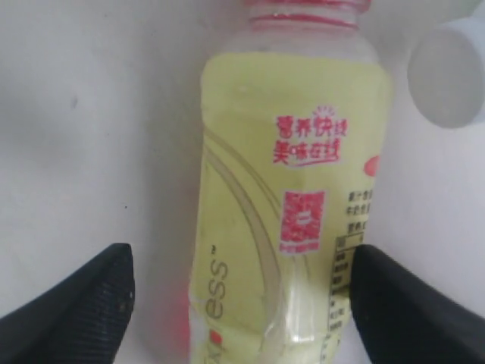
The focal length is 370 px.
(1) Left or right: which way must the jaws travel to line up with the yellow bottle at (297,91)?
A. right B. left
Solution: A
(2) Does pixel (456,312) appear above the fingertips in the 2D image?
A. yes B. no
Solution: B
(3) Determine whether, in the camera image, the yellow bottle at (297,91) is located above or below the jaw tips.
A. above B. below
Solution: A
